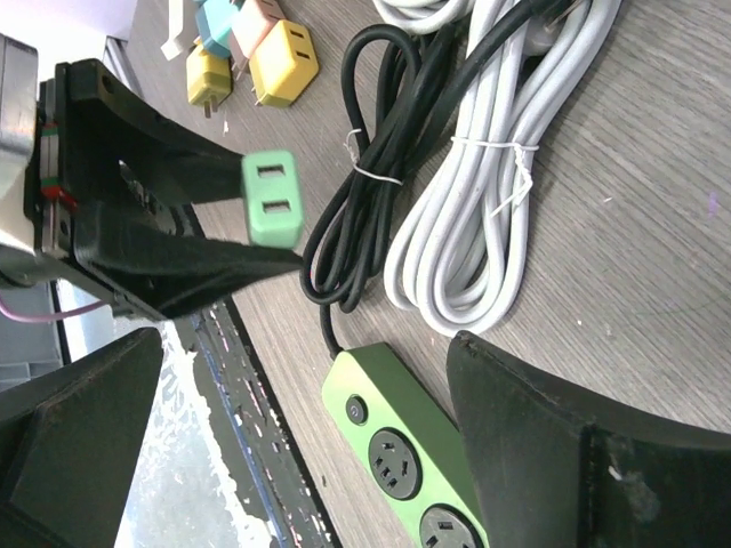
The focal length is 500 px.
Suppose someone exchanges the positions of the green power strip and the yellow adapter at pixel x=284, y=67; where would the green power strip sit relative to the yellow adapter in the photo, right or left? Left.
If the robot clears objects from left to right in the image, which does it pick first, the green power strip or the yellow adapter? The yellow adapter.
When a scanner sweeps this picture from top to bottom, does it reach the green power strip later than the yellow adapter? Yes.
